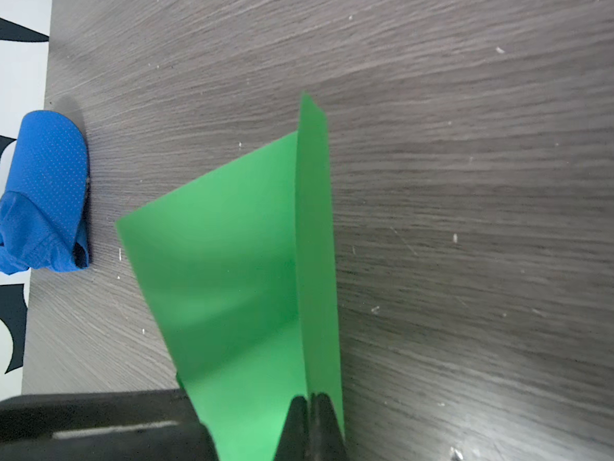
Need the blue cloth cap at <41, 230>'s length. 151 millimetres.
